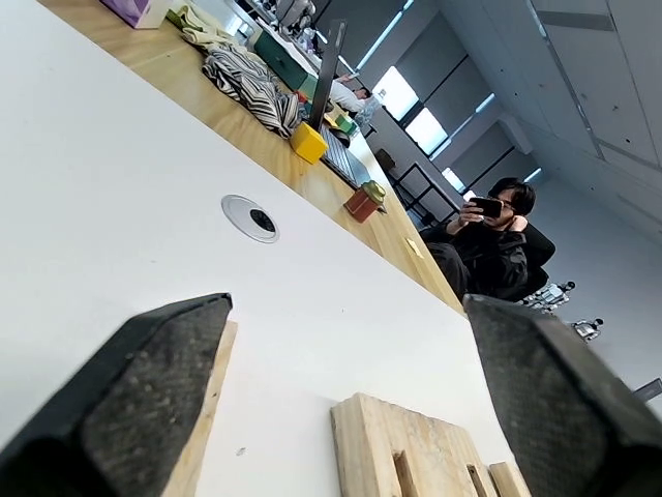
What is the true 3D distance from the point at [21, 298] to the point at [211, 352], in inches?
4.2 in.

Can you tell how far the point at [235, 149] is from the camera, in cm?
35.6 cm.

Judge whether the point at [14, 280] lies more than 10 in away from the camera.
No.

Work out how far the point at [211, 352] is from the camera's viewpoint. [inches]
3.2 in.

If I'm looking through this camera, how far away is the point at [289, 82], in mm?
937 mm.

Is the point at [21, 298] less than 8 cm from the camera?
No.

